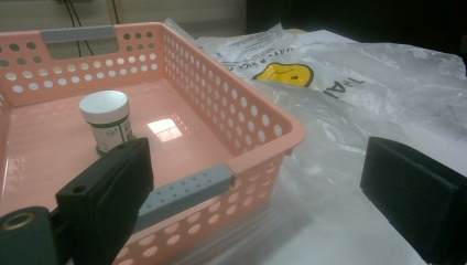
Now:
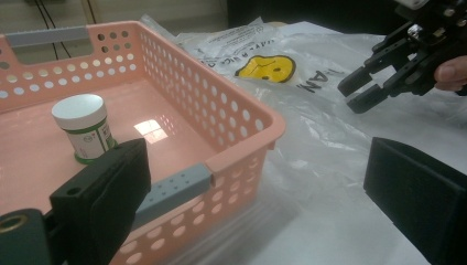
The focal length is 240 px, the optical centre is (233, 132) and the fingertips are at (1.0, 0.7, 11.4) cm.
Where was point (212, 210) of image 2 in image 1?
[226, 211]
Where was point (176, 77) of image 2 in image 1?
[197, 79]
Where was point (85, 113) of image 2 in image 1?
[110, 109]
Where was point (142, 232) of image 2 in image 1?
[160, 227]
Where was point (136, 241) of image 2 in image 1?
[153, 235]
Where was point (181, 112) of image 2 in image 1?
[199, 113]
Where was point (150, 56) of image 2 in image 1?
[172, 57]
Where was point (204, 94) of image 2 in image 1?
[223, 97]
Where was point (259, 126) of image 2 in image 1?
[278, 132]
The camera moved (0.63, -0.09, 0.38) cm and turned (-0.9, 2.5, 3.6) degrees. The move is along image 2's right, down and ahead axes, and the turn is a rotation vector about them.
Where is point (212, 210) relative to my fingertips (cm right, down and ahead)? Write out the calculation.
In image 1: (226, 211)
Lens distortion: small
Without the rotation = (226, 211) rotated by (0.9, -2.5, -3.6) degrees = (220, 208)
Disparity in x = 220 - 212 = 8 px, too small to triangulate
Depth ≈ 16.8 cm
Right of the camera = (x - centre x) × depth / focal length = (212 - 233) × 16.8 / 240 = -1.5 cm
Down from the camera = (y - centre y) × depth / focal length = (210 - 132) × 16.8 / 240 = 5.5 cm
Offset = (right, down, depth) - fingertips = (-1.5, 5.5, 16.8) - (1.0, 0.7, 11.4) = (-2.5, 4.8, 5.4) cm
Between the fingers? no
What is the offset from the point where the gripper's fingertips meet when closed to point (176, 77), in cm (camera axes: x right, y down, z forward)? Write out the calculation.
In image 1: (197, 79)
Lens distortion: small
Without the rotation = (197, 79) rotated by (0.9, -2.5, -3.6) degrees = (183, 77)
Disparity in x = 183 - 176 = 7 px, too small to triangulate
Depth ≈ 27.0 cm
Right of the camera = (x - centre x) × depth / focal length = (176 - 233) × 27.0 / 240 = -6.4 cm
Down from the camera = (y - centre y) × depth / focal length = (77 - 132) × 27.0 / 240 = -6.2 cm
Offset = (right, down, depth) - fingertips = (-6.4, -6.2, 27.0) - (1.0, 0.7, 11.4) = (-7.4, -6.9, 15.6) cm
Between the fingers? no
